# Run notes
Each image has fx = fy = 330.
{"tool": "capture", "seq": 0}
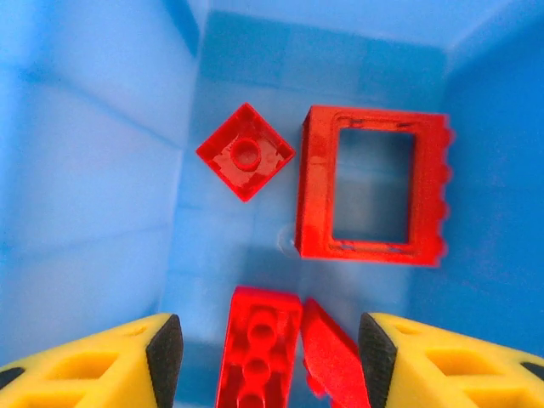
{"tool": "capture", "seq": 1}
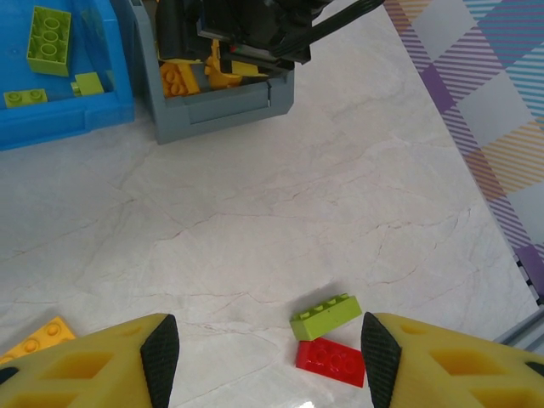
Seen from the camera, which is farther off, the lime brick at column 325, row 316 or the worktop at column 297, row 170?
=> the worktop
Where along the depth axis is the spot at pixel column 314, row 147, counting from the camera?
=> approx. 41.6 cm
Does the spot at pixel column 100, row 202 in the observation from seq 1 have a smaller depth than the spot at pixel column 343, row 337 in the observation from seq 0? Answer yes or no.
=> no
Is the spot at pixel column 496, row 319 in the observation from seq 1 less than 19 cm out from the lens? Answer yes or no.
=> no
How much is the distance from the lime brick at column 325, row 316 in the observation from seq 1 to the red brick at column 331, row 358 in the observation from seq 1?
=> approx. 4.0 cm
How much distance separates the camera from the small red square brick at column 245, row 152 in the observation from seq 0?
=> approx. 15.4 cm
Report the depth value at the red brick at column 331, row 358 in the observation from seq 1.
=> approx. 31.2 cm
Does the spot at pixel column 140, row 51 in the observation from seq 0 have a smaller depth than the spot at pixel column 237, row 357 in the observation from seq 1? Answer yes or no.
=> yes
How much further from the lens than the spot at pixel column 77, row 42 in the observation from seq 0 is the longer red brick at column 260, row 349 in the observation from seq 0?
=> approx. 7.2 cm
